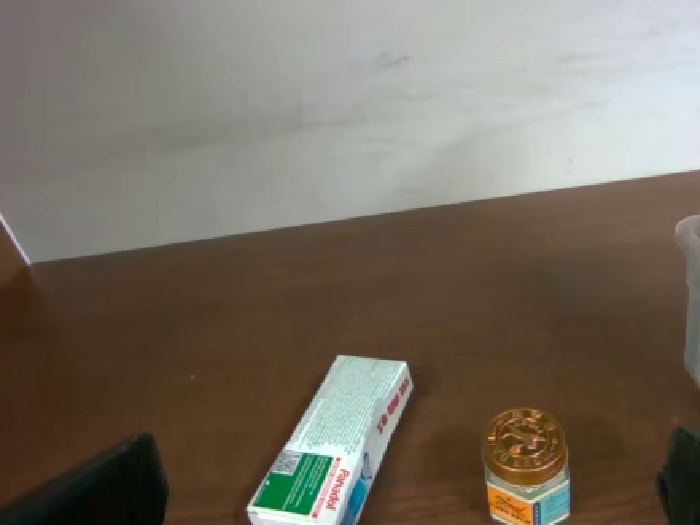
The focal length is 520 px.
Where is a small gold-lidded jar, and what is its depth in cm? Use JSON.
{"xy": [524, 438], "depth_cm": 24.2}
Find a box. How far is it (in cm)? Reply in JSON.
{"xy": [306, 506], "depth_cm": 25.1}
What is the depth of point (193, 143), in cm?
59.5
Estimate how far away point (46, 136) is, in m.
0.59
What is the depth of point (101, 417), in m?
0.38
